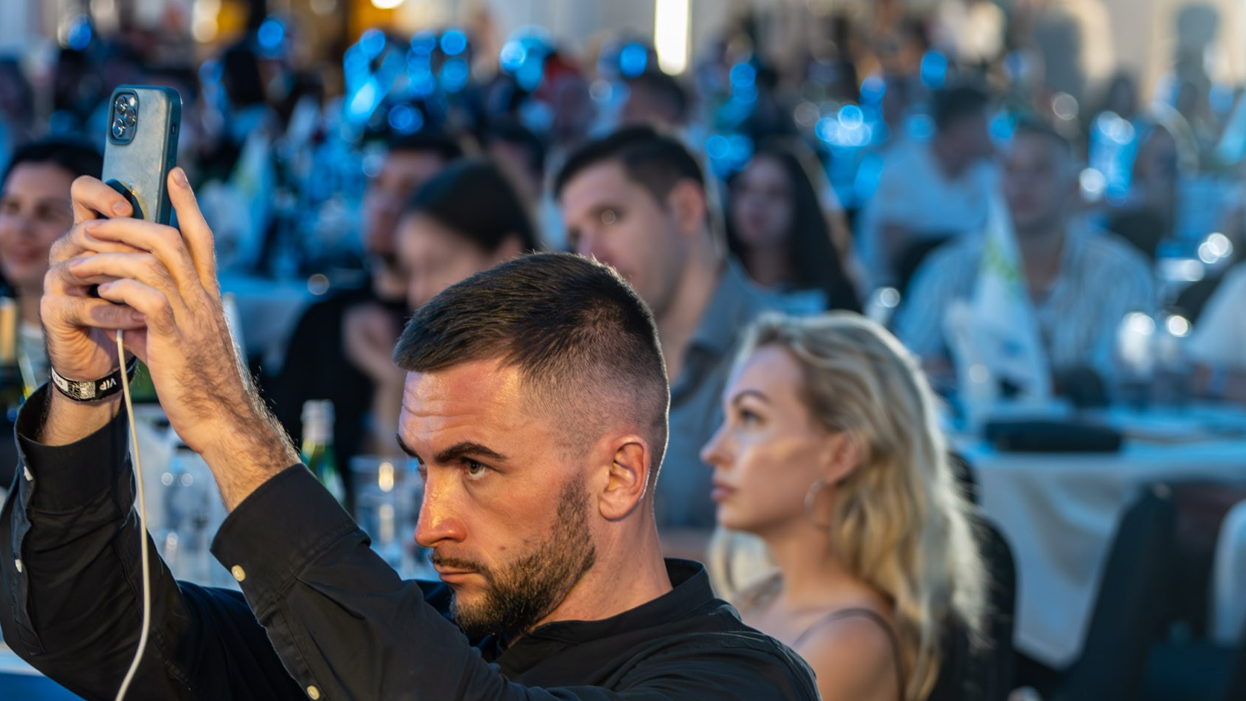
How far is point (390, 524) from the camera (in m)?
5.29
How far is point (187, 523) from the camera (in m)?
4.92
